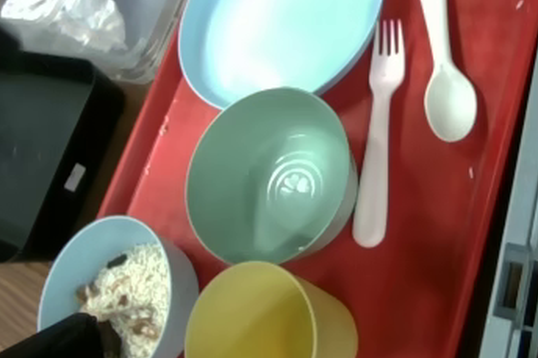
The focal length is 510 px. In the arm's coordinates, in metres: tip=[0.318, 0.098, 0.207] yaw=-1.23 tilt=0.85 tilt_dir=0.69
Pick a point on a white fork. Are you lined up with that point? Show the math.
White fork: pixel (388, 36)
Spot straight below the gripper: (482, 343)
Error right in the picture: about -0.049 m
Error up in the picture: about 0.211 m
Picture right, in the arm's axes = (cos(yaw), sin(yaw)) = (cos(-1.23), sin(-1.23)) = (0.334, -0.942)
Picture up, in the arm's axes = (-sin(yaw), cos(yaw)) = (0.942, 0.334)
Move = error right * picture right + error up * picture up = -0.049 * (0.334, -0.942) + 0.211 * (0.942, 0.334) = (0.182, 0.117) m
New position = tip + move = (0.318, 0.098) + (0.182, 0.117) = (0.500, 0.215) m
Length of the move = sqrt(0.182^2 + 0.117^2) = 0.216 m
Lined up (within 0.02 m)? 0.216 >= 0.02, so no
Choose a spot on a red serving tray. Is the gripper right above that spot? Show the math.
Red serving tray: pixel (402, 282)
Spot straight below the gripper: (482, 343)
Error right in the picture: about -0.045 m
Error up in the picture: about 0.036 m
Picture right, in the arm's axes = (cos(yaw), sin(yaw)) = (cos(-1.23), sin(-1.23)) = (0.334, -0.942)
Picture up, in the arm's axes = (-sin(yaw), cos(yaw)) = (0.942, 0.334)
Move = error right * picture right + error up * picture up = -0.045 * (0.334, -0.942) + 0.036 * (0.942, 0.334) = (0.019, 0.054) m
New position = tip + move = (0.318, 0.098) + (0.019, 0.054) = (0.337, 0.152) m
Length of the move = sqrt(0.019^2 + 0.054^2) = 0.057 m
Lined up (within 0.02 m)? 0.057 >= 0.02, so no
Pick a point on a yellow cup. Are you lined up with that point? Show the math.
Yellow cup: pixel (271, 335)
Spot straight below the gripper: (482, 343)
Error right in the picture: about -0.124 m
Error up in the picture: about 0.005 m
Picture right, in the arm's axes = (cos(yaw), sin(yaw)) = (cos(-1.23), sin(-1.23)) = (0.334, -0.942)
Picture up, in the arm's axes = (-sin(yaw), cos(yaw)) = (0.942, 0.334)
Move = error right * picture right + error up * picture up = -0.124 * (0.334, -0.942) + 0.005 * (0.942, 0.334) = (-0.037, 0.118) m
New position = tip + move = (0.318, 0.098) + (-0.037, 0.118) = (0.281, 0.216) m
Length of the move = sqrt((-0.037)^2 + 0.118^2) = 0.124 m
Lined up (within 0.02 m)? 0.124 >= 0.02, so no
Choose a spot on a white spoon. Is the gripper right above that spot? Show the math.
White spoon: pixel (451, 99)
Spot straight below the gripper: (482, 343)
Error right in the picture: about -0.007 m
Error up in the picture: about 0.151 m
Picture right, in the arm's axes = (cos(yaw), sin(yaw)) = (cos(-1.23), sin(-1.23)) = (0.334, -0.942)
Picture up, in the arm's axes = (-sin(yaw), cos(yaw)) = (0.942, 0.334)
Move = error right * picture right + error up * picture up = -0.007 * (0.334, -0.942) + 0.151 * (0.942, 0.334) = (0.140, 0.057) m
New position = tip + move = (0.318, 0.098) + (0.140, 0.057) = (0.458, 0.155) m
Length of the move = sqrt(0.140^2 + 0.057^2) = 0.151 m
Lined up (within 0.02 m)? 0.151 >= 0.02, so no
